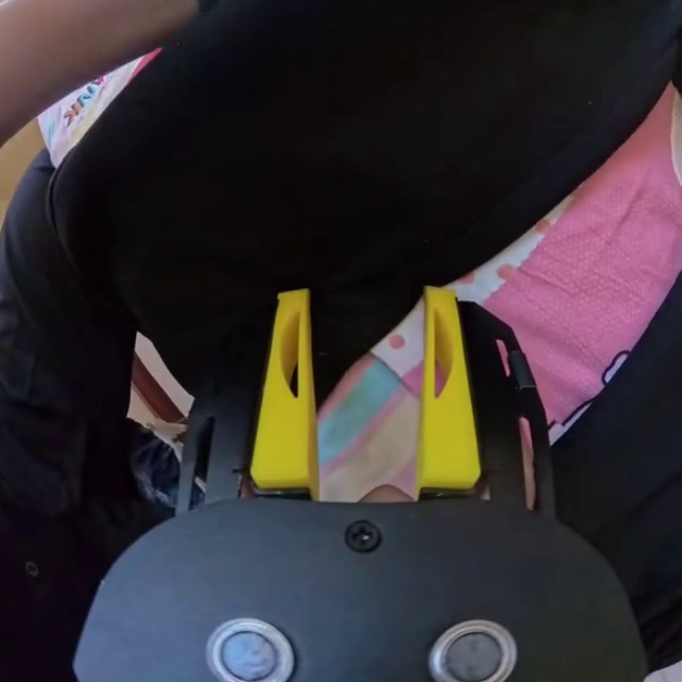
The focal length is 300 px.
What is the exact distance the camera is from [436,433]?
2.75 inches

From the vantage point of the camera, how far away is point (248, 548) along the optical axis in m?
0.047

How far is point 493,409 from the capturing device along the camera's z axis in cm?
7.3

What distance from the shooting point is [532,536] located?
0.044m

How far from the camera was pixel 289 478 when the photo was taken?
65 millimetres

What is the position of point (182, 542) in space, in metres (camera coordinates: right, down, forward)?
(-0.030, 0.039, 0.047)

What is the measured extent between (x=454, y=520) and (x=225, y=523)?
0.041 metres

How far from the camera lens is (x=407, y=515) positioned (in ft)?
0.164

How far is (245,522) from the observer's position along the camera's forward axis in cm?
5.0

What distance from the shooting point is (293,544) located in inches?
1.87

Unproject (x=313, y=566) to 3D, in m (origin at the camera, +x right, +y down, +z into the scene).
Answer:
(-0.005, 0.038, 0.045)

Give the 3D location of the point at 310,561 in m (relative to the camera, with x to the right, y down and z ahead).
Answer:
(-0.006, 0.038, 0.045)

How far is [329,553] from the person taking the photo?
0.046 m
